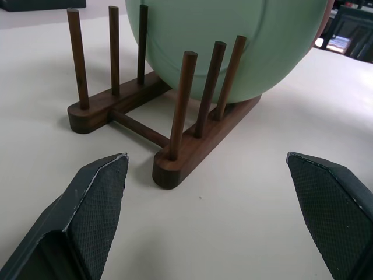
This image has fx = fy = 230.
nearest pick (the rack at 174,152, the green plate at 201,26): the rack
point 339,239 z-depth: 6.8 centimeters
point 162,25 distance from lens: 21.5 centimeters
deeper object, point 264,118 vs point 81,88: point 264,118
